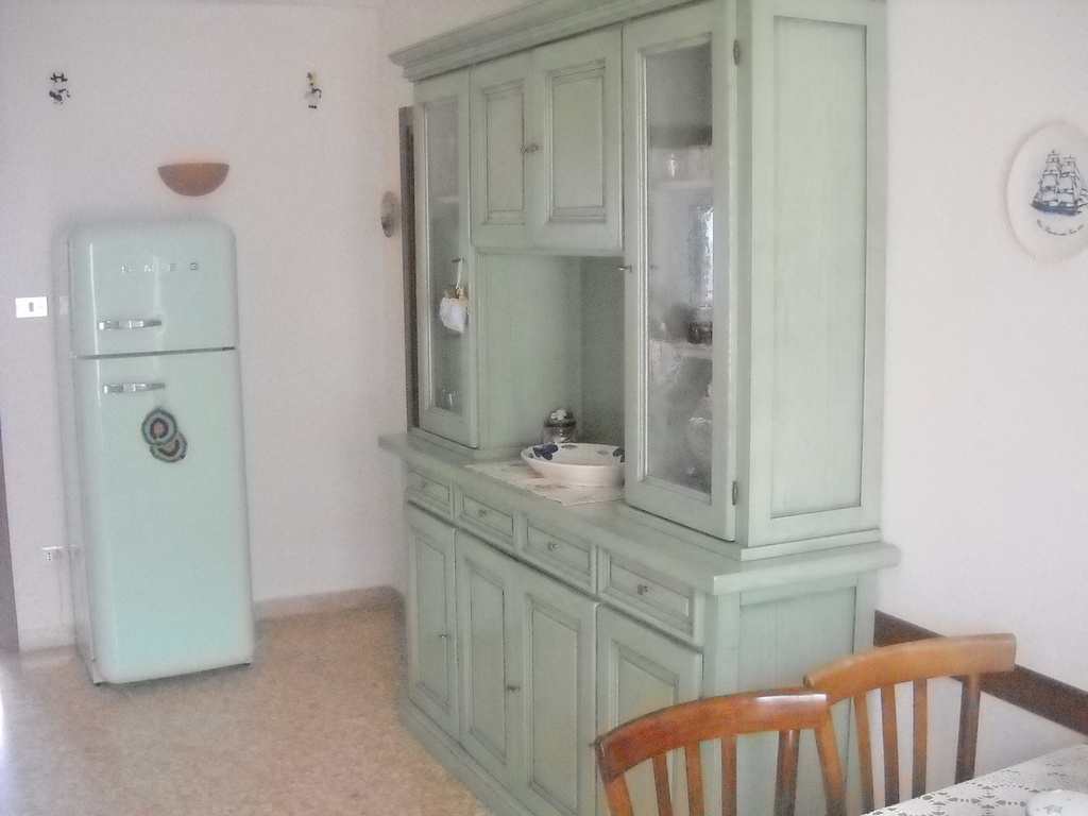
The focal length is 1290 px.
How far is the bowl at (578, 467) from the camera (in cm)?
366.2
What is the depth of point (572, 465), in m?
3.63
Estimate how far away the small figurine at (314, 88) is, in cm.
544.9
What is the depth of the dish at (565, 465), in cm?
366.2
